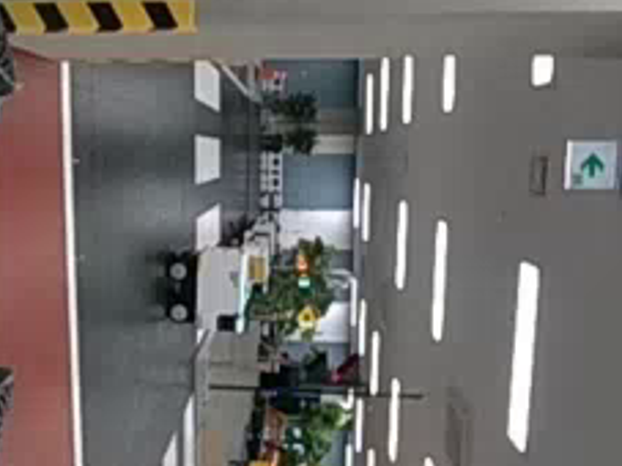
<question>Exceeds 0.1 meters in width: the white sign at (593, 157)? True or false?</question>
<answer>True.</answer>
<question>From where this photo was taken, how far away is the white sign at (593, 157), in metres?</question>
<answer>2.76 meters.</answer>
